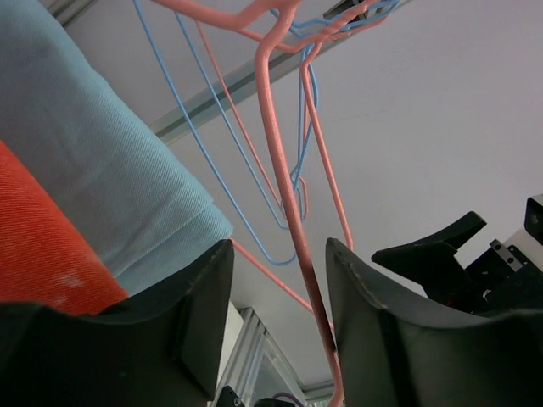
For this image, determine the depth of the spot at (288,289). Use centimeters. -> 76.5 centimeters
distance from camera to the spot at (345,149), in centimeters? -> 63.1 centimeters
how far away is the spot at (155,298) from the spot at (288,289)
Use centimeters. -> 70.7 centimeters
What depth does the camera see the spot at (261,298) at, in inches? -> 32.1 inches
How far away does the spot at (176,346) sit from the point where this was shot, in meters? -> 0.070 meters
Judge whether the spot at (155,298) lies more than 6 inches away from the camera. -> no
